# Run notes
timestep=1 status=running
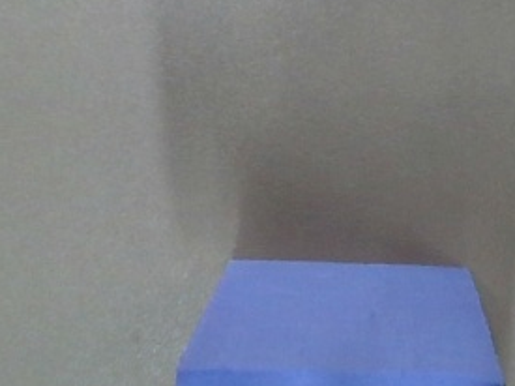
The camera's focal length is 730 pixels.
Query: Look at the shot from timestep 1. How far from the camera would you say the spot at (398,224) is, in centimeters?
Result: 17.9
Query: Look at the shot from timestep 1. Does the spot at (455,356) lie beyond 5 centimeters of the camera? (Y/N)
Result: Y
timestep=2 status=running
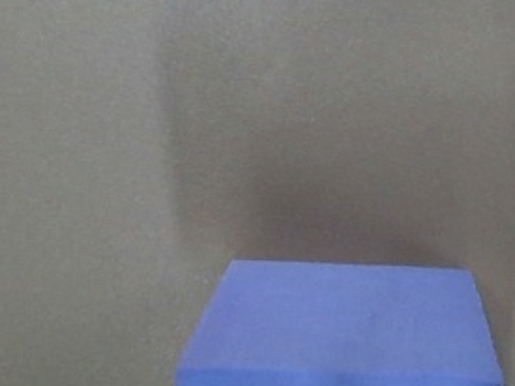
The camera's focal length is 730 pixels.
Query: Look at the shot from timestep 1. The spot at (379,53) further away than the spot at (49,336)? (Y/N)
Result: N
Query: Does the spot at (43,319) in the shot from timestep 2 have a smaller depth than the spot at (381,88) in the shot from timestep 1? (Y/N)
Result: N
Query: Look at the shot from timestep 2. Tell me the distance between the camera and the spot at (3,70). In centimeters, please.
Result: 18.5
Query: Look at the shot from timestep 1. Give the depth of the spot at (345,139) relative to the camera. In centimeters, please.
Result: 17.6
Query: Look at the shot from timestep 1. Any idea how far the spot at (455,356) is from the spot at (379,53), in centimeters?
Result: 7.5
